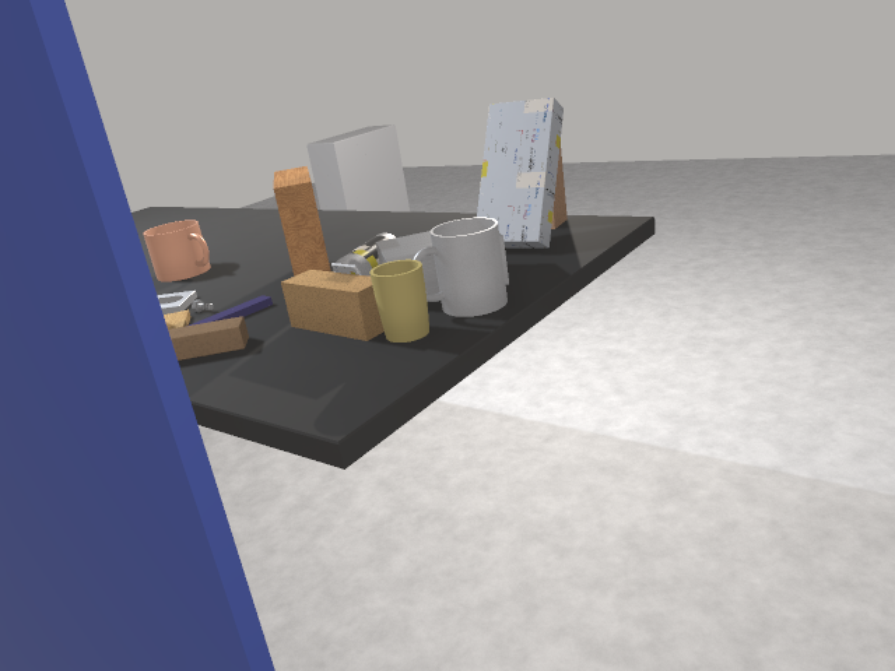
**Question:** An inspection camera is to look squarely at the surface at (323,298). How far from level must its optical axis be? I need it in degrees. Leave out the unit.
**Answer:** 0

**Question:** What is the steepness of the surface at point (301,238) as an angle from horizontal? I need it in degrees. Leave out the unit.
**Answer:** 90

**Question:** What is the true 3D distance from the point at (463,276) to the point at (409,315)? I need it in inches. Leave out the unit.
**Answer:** 3.5

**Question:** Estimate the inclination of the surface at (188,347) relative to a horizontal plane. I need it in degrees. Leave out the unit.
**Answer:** 90

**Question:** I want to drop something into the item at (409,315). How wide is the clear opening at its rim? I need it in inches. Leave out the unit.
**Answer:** 2.1

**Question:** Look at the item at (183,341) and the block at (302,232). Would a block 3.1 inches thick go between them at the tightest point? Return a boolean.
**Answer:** true

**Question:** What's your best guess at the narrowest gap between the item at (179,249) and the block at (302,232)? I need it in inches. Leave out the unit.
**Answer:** 6.0

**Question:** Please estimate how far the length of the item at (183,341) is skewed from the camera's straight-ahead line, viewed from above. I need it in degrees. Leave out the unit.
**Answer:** 87

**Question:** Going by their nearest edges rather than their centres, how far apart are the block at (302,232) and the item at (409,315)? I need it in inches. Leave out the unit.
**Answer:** 8.3

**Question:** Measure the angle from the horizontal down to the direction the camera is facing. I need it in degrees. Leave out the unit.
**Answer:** 22

